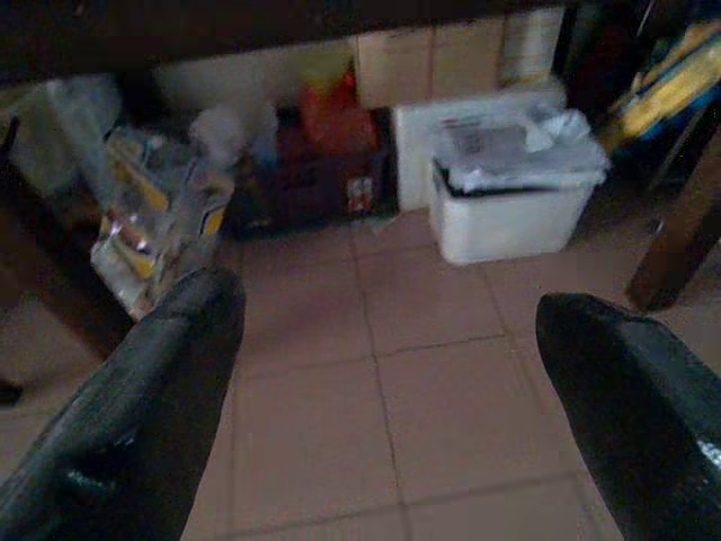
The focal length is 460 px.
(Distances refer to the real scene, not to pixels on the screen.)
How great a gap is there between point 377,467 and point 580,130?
748mm

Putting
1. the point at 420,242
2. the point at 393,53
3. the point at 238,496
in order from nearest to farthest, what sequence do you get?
the point at 238,496 < the point at 393,53 < the point at 420,242

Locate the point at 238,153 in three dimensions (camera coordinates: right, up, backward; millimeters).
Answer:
(-285, 260, -1039)

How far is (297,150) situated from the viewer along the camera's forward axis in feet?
3.45

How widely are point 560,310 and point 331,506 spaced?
2.528 ft

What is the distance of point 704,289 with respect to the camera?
0.97 m

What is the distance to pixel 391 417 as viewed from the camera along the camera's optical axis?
843mm

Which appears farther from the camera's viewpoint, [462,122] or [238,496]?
[462,122]

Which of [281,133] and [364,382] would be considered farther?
[281,133]

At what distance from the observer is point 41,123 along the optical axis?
37.09 inches

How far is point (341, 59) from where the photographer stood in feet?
3.14

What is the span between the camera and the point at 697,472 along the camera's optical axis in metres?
0.06

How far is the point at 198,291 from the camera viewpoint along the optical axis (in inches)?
3.21

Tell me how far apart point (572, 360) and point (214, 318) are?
0.07 meters

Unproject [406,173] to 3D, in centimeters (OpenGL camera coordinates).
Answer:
(10.0, 22.9, -109.8)

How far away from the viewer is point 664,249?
2.774ft

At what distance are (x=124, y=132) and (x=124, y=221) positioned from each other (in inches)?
7.51

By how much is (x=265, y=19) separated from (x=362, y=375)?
65.1 cm

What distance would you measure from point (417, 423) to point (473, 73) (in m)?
0.72

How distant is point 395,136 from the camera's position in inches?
40.83

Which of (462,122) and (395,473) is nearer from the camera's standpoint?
(395,473)

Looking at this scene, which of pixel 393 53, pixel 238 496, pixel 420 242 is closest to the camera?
pixel 238 496

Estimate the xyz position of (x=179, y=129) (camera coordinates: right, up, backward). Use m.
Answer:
(-0.402, 0.305, -0.999)
